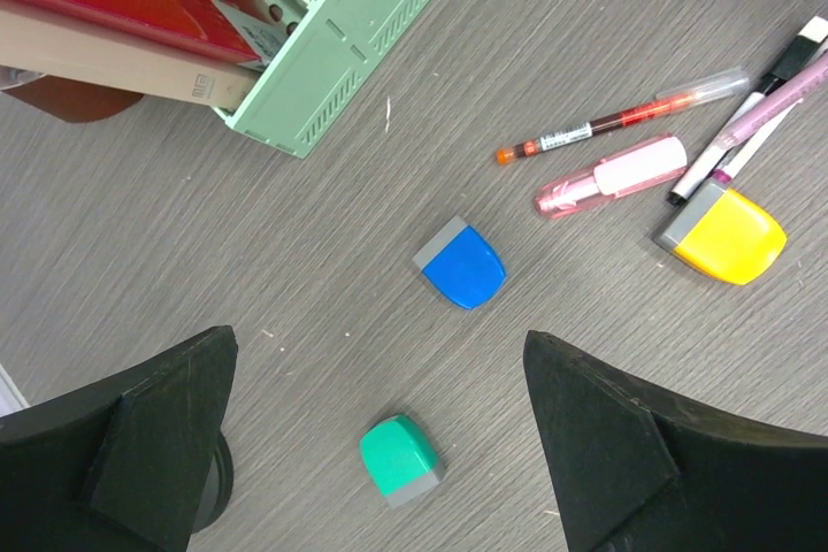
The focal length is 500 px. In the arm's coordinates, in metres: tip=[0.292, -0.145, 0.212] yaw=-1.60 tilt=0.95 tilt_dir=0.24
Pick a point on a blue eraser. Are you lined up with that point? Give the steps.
Blue eraser: pixel (459, 263)
Spot straight below the gripper: (479, 314)
Error right in the picture ≈ -0.009 m
Error up in the picture ≈ 0.033 m
Picture right, in the arm's axes = (cos(yaw), sin(yaw)) = (cos(-1.60), sin(-1.60)) = (-0.029, -1.000)
Picture up, in the arm's axes = (-sin(yaw), cos(yaw)) = (1.000, -0.029)
Move = error right × picture right + error up × picture up = -0.009 × (-0.029, -1.000) + 0.033 × (1.000, -0.029) = (0.033, 0.008) m
Goal = tip + move = (0.292, -0.145) + (0.033, 0.008) = (0.325, -0.137) m
Length of the move = √(0.033² + 0.008²) = 0.034 m
Lined up (within 0.02 m)? 0.034 ≥ 0.02, so no
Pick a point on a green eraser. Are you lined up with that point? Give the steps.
Green eraser: pixel (401, 460)
Spot straight below the gripper: (479, 314)
Error right in the picture ≈ -0.049 m
Error up in the picture ≈ -0.096 m
Picture right, in the arm's axes = (cos(yaw), sin(yaw)) = (cos(-1.60), sin(-1.60)) = (-0.029, -1.000)
Picture up, in the arm's axes = (-sin(yaw), cos(yaw)) = (1.000, -0.029)
Move = error right × picture right + error up × picture up = -0.049 × (-0.029, -1.000) + (-0.096) × (1.000, -0.029) = (-0.095, 0.052) m
Goal = tip + move = (0.292, -0.145) + (-0.095, 0.052) = (0.197, -0.093) m
Length of the move = √((-0.095)² + 0.052²) = 0.108 m
Lined up (within 0.02 m)? 0.108 ≥ 0.02, so no
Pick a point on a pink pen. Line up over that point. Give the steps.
Pink pen: pixel (645, 166)
Spot straight below the gripper: (479, 314)
Error right in the picture ≈ 0.099 m
Error up in the picture ≈ 0.088 m
Picture right, in the arm's axes = (cos(yaw), sin(yaw)) = (cos(-1.60), sin(-1.60)) = (-0.029, -1.000)
Picture up, in the arm's axes = (-sin(yaw), cos(yaw)) = (1.000, -0.029)
Move = error right × picture right + error up × picture up = 0.099 × (-0.029, -1.000) + 0.088 × (1.000, -0.029) = (0.085, -0.102) m
Goal = tip + move = (0.292, -0.145) + (0.085, -0.102) = (0.377, -0.247) m
Length of the move = √(0.085² + (-0.102)²) = 0.133 m
Already lined up (within 0.02 m)? 0.133 ≥ 0.02, so no
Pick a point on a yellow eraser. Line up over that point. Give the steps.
Yellow eraser: pixel (722, 235)
Spot straight below the gripper: (479, 314)
Error right in the picture ≈ 0.136 m
Error up in the picture ≈ 0.046 m
Picture right, in the arm's axes = (cos(yaw), sin(yaw)) = (cos(-1.60), sin(-1.60)) = (-0.029, -1.000)
Picture up, in the arm's axes = (-sin(yaw), cos(yaw)) = (1.000, -0.029)
Move = error right × picture right + error up × picture up = 0.136 × (-0.029, -1.000) + 0.046 × (1.000, -0.029) = (0.042, -0.137) m
Goal = tip + move = (0.292, -0.145) + (0.042, -0.137) = (0.334, -0.282) m
Length of the move = √(0.042² + (-0.137)²) = 0.143 m
Already lined up (within 0.02 m)? 0.143 ≥ 0.02, so no
